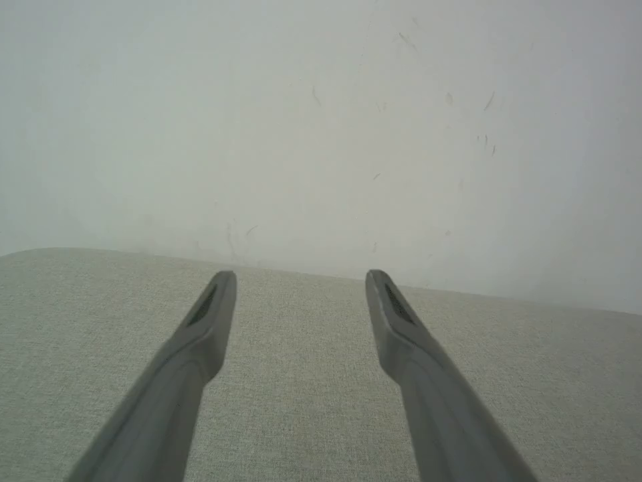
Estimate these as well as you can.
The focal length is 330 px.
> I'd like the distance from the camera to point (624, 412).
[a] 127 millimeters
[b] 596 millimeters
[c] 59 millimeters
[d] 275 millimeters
[d] 275 millimeters
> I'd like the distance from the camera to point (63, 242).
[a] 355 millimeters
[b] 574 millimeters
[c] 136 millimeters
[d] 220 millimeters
[b] 574 millimeters
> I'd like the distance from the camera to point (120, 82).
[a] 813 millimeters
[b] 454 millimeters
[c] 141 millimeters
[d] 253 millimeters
[b] 454 millimeters
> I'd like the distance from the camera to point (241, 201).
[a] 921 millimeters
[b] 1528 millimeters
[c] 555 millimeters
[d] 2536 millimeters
[c] 555 millimeters
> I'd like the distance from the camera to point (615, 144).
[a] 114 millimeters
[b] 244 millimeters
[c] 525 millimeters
[c] 525 millimeters
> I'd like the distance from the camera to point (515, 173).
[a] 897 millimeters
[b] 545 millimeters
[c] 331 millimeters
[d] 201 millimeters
[b] 545 millimeters
